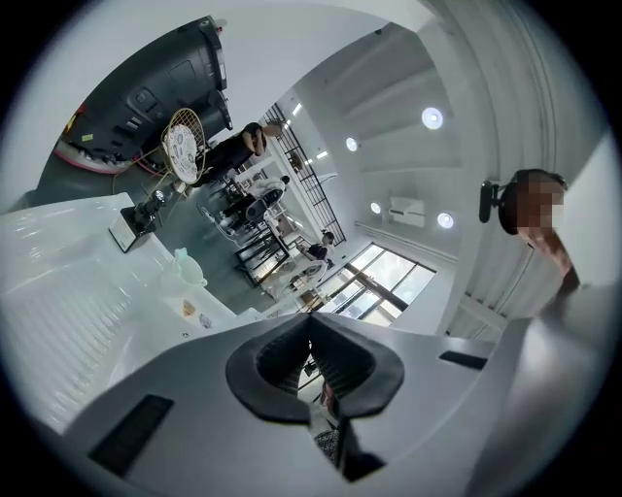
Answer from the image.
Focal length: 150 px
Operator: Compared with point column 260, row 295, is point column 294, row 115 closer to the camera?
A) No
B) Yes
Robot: A)
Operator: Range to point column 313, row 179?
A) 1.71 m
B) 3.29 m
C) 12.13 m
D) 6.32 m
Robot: D)
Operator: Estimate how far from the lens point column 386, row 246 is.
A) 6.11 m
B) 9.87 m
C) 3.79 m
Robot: A)
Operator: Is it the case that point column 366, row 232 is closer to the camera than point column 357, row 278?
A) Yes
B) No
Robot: B)
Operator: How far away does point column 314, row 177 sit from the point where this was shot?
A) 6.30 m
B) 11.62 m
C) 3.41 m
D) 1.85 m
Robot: A)
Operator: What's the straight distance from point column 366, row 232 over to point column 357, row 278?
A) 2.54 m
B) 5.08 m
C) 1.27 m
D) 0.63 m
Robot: A)
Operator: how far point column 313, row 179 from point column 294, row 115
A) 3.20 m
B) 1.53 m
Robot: A)
